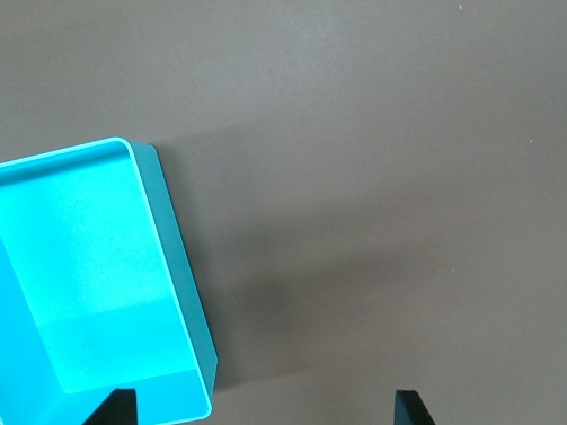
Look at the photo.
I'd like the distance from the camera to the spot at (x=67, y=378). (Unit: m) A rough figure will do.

Its depth is about 0.58 meters.

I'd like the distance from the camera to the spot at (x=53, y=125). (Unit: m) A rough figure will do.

Its depth is about 0.52 meters.

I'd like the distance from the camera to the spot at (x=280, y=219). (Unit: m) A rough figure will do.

Its depth is about 0.54 meters.

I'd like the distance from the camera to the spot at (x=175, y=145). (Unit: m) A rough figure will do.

Its depth is about 0.52 meters.

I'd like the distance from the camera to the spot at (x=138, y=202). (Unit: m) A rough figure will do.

Its depth is about 0.54 meters.

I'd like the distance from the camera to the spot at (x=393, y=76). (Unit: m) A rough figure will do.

Its depth is about 0.50 meters.

